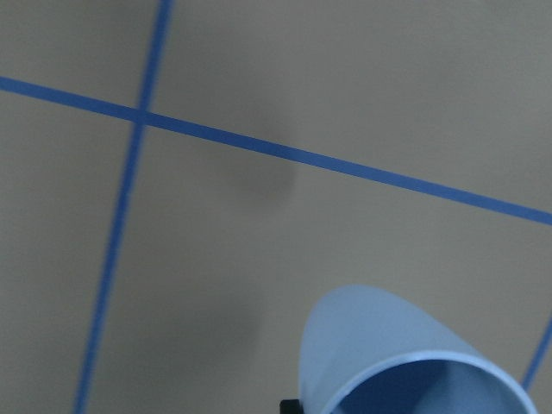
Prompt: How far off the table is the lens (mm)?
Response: 325 millimeters

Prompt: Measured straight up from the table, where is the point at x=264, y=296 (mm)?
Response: 0 millimeters

